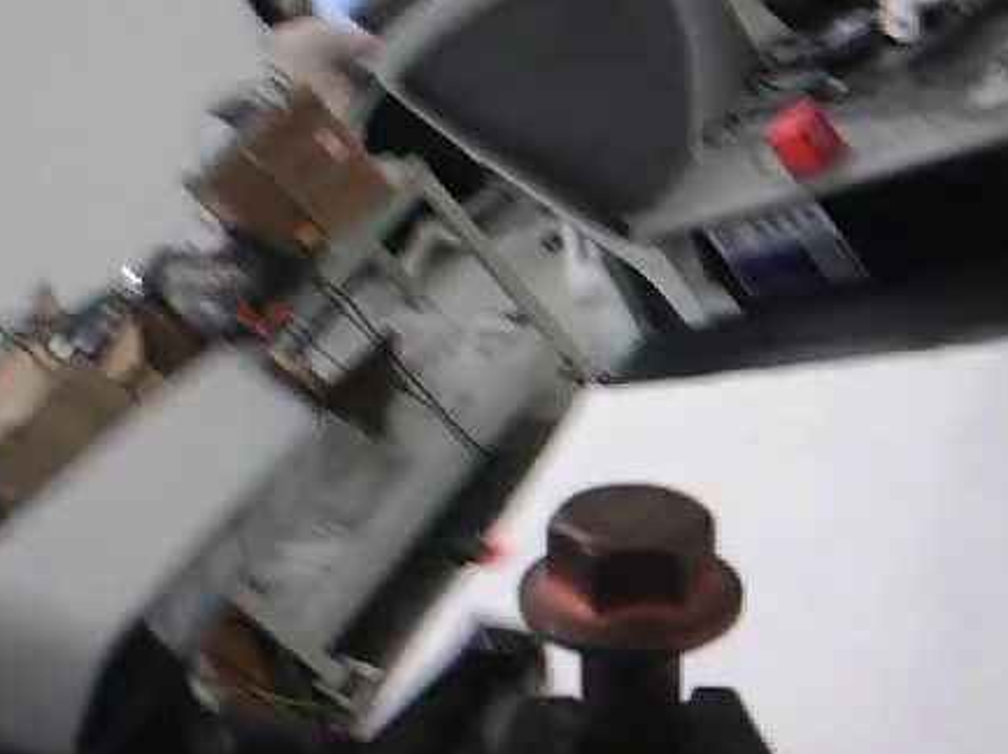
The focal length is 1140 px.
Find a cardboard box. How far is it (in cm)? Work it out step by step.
Location: (296, 178)
Opposite edges: (241, 232), (352, 133)
Size in pixels = sqrt((352 - 241)**2 + (232 - 133)**2) = 149 px
True size ~ 26.5 cm
Depth = focal length * true size / size in pixels = 1140 * 26.5 / 149 = 202.8 cm
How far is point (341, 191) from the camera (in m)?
1.991
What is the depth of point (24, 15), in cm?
286.6
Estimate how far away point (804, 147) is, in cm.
71.5
